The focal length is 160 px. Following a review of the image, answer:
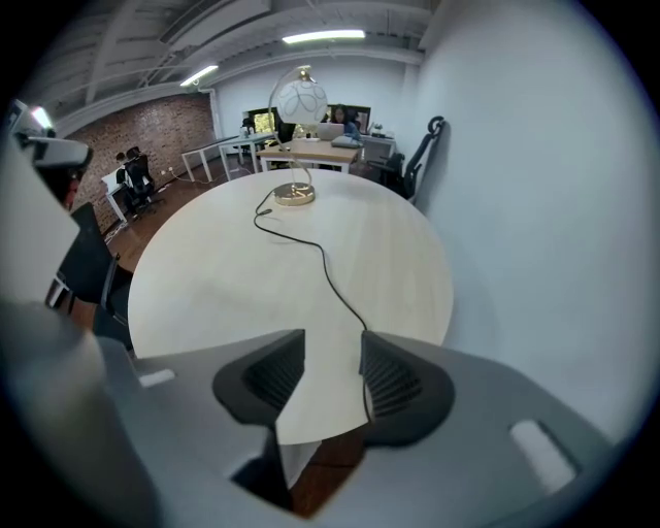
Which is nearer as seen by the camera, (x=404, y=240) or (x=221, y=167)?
(x=404, y=240)

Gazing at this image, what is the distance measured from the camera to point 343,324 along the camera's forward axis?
249 millimetres

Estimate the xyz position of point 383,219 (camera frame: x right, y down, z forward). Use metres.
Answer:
(0.158, -0.127, 0.471)

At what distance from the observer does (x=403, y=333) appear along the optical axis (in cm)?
23.9

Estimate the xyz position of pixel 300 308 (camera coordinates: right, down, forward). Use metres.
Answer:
(-0.056, 0.087, 0.264)

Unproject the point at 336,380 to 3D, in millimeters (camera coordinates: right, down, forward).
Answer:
(6, 173, 191)

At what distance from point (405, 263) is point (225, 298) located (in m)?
0.395

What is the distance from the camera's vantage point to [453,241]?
76.4 centimetres

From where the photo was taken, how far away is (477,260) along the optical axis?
54.1 centimetres

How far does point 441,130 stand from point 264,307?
68.80 inches

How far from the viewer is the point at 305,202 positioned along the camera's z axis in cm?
50.5

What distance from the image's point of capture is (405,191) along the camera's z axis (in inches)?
51.70

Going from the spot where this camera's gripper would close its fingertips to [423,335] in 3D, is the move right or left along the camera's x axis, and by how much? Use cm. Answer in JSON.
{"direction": "right", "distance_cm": 16.5}

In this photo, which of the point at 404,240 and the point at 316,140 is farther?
the point at 316,140

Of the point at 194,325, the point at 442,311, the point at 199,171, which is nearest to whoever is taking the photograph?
the point at 194,325

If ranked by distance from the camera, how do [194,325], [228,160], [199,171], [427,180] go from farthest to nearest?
[228,160] > [199,171] > [427,180] > [194,325]

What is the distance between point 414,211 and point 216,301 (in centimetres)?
63.7

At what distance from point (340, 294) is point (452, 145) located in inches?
52.44

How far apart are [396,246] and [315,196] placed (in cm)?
34.6

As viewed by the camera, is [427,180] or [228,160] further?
[228,160]

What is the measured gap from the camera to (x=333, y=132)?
1422 millimetres

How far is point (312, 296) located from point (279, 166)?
2742mm

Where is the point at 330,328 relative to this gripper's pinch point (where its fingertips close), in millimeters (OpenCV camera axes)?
(3, 60, 137)

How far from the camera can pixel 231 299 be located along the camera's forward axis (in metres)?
0.264

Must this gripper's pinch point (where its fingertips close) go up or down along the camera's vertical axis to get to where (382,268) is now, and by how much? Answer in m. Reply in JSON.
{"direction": "up", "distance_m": 0.033}

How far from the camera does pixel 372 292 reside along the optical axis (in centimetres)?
29.3

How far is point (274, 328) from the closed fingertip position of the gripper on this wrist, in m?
0.169
